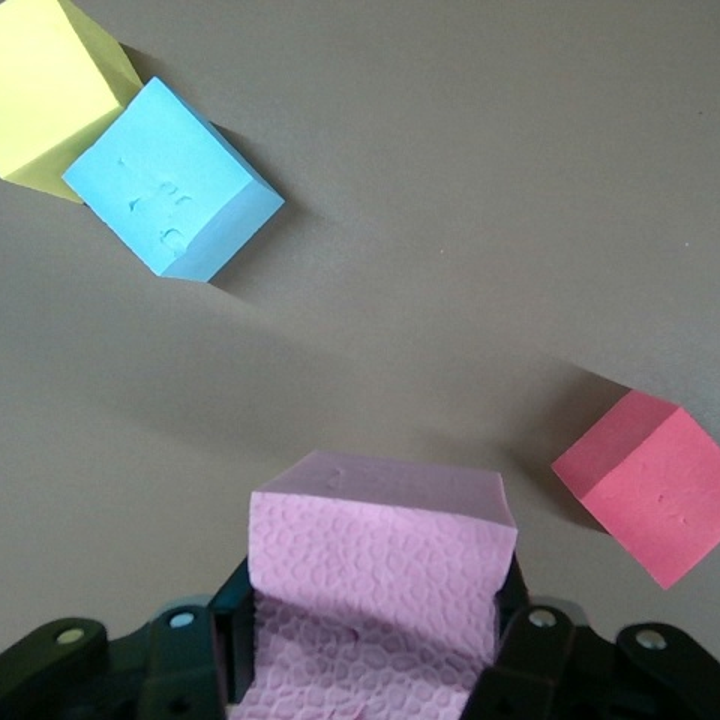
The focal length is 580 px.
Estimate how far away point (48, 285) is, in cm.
31.4
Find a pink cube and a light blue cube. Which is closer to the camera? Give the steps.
Pink cube: at (380, 579), depth ≈ 12.0 cm
Light blue cube: at (171, 179), depth ≈ 24.9 cm
Comparison: 12.0 < 24.9
Answer: pink cube
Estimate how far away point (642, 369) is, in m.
0.313
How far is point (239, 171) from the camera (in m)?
0.248
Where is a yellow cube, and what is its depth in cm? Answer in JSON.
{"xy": [32, 90], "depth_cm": 24.6}
